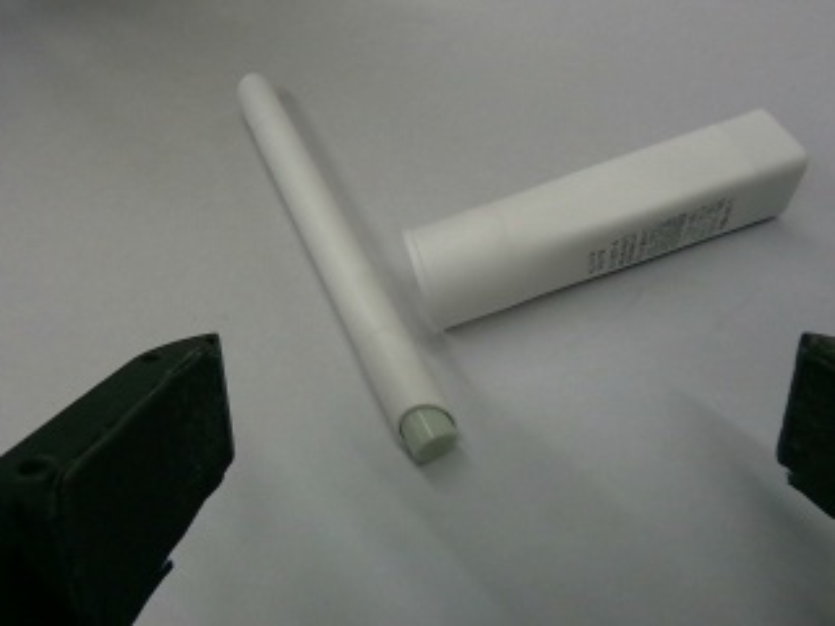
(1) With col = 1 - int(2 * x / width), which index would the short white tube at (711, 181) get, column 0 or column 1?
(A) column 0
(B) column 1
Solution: (A) column 0
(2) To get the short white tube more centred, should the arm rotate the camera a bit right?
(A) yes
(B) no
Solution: (A) yes
